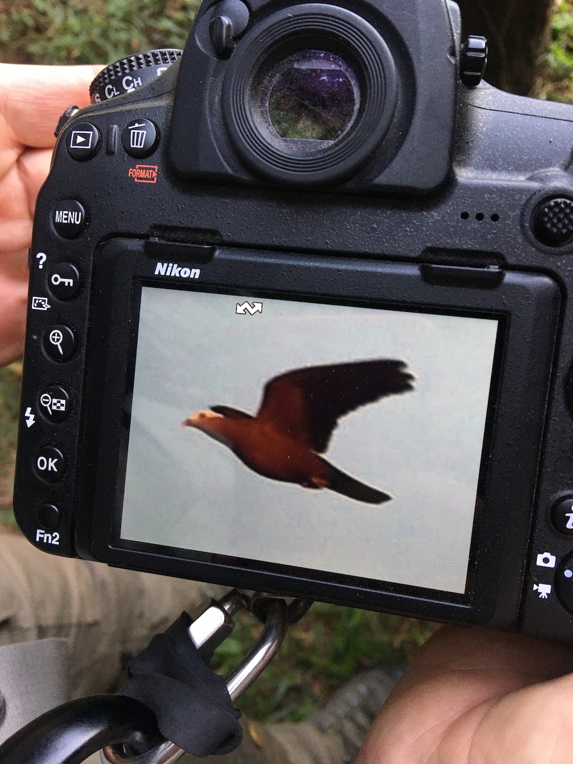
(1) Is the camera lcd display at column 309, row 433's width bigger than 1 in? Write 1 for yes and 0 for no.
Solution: 1
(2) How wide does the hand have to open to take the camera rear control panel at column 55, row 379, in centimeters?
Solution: About 1.1 cm
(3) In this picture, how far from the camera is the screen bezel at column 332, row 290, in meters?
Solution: About 0.183 m
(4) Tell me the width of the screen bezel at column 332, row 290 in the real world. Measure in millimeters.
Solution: About 84 mm
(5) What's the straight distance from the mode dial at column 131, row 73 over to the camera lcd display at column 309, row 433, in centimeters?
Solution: About 8.0 cm
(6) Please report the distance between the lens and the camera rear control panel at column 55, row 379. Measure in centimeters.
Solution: About 19.6 cm
